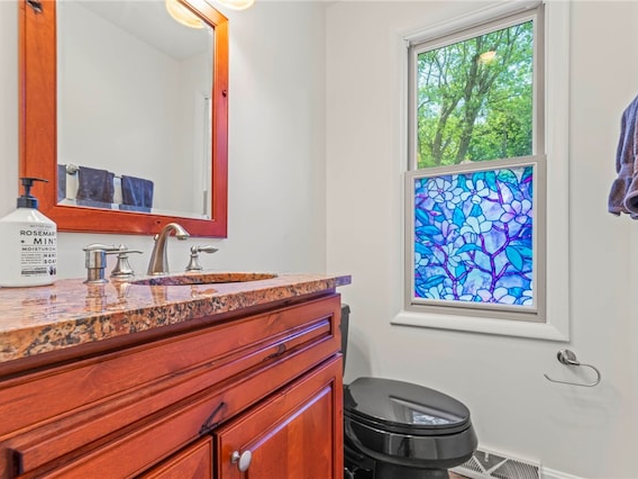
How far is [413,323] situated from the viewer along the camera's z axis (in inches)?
64.2

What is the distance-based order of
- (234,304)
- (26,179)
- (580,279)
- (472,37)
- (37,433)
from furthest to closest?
1. (472,37)
2. (580,279)
3. (26,179)
4. (234,304)
5. (37,433)

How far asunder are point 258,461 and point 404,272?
1.24 m

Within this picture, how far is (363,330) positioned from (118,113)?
1386 mm

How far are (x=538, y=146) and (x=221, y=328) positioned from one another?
1508 mm

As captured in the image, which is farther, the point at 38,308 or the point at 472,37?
the point at 472,37

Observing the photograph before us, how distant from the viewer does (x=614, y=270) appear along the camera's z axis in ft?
4.20

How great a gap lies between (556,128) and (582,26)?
39 centimetres

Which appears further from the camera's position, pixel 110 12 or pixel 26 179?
pixel 110 12

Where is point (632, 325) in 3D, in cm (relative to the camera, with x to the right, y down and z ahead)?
(111, 30, 124)

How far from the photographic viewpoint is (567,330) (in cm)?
134

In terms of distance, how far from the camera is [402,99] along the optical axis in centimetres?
171

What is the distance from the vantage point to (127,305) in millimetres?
440

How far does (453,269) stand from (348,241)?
526 mm

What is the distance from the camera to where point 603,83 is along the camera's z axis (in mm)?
1306

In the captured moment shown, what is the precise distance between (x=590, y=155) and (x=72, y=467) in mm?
1695

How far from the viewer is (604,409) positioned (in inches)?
51.0

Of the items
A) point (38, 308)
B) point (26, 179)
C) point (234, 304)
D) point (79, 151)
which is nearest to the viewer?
point (38, 308)

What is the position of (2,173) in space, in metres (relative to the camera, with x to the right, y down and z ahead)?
(-0.65, -0.13, 0.71)

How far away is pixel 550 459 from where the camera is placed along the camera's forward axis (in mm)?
1377

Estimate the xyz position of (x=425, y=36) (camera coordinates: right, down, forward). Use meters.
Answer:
(0.51, -0.98, 1.68)

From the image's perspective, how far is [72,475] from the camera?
358 mm

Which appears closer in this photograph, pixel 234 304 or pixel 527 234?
pixel 234 304
